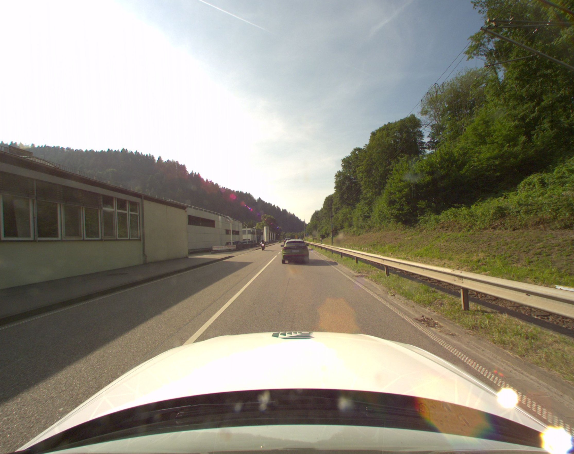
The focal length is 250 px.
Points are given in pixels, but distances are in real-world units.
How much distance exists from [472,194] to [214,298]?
30567mm

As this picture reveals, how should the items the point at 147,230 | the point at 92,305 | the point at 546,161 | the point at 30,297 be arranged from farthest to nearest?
the point at 546,161, the point at 147,230, the point at 30,297, the point at 92,305

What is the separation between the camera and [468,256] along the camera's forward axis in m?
15.4

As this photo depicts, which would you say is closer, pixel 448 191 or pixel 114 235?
pixel 114 235

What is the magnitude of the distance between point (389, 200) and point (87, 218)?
30.1 metres

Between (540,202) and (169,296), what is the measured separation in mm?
20029

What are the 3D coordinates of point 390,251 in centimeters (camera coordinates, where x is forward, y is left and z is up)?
(2661, -1106, -258)

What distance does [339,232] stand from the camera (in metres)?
75.5

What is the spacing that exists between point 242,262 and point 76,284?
9.73 metres

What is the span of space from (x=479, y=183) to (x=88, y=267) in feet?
114

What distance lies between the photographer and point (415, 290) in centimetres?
615

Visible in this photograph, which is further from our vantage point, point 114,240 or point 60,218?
point 114,240

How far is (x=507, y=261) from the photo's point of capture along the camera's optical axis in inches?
506

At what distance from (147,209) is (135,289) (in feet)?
29.9

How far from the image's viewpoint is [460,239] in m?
18.6

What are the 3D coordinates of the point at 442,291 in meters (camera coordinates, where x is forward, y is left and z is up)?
(5.98, -3.78, -1.56)

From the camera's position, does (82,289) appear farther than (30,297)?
Yes

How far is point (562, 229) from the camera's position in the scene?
13214 millimetres

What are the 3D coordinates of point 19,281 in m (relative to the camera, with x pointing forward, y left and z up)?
(8.23, 8.78, -1.76)

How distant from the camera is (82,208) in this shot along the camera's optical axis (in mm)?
10836

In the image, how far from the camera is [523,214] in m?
15.8

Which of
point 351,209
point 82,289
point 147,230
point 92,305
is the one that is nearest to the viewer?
point 92,305

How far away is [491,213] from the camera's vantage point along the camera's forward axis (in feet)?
58.3
